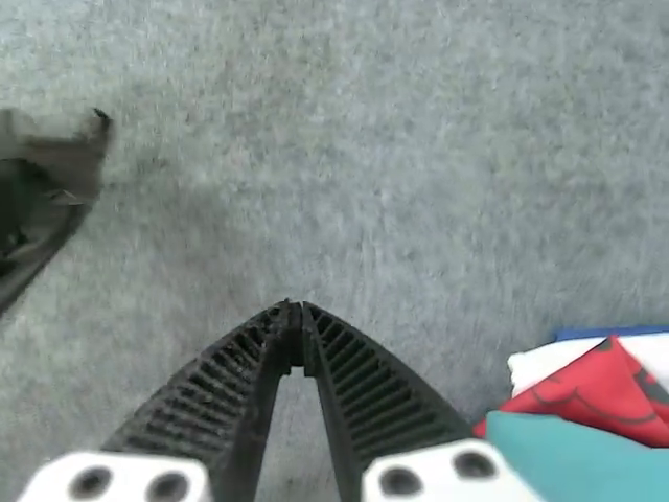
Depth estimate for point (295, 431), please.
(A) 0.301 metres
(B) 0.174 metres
A
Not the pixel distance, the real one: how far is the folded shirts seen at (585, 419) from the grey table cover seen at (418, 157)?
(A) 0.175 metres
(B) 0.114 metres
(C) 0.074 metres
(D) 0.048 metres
A
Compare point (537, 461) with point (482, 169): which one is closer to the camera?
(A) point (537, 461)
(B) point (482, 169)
A
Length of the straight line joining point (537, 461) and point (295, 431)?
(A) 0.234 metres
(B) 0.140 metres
B
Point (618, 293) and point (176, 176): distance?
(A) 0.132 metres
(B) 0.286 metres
B
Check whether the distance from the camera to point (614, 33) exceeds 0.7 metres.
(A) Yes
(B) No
B
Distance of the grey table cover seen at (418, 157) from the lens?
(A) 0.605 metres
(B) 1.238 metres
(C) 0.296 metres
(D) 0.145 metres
C
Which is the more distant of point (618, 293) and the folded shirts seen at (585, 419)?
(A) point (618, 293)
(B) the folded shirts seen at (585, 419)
A
